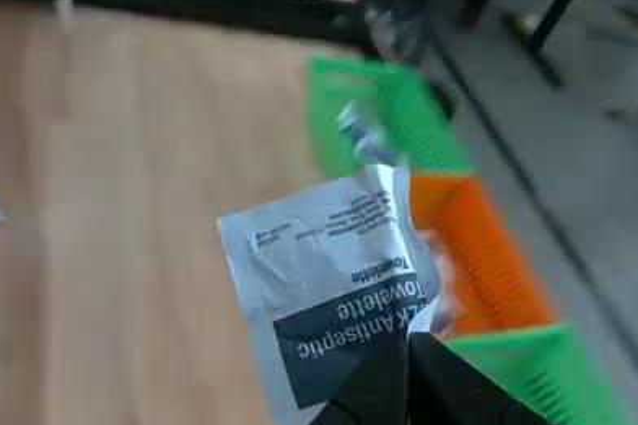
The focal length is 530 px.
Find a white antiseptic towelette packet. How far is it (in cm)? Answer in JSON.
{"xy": [331, 264], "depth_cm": 11.3}
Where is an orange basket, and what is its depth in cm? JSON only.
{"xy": [502, 300], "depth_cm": 40.9}
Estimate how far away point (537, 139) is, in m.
2.484
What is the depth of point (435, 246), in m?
0.451
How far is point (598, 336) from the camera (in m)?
1.781
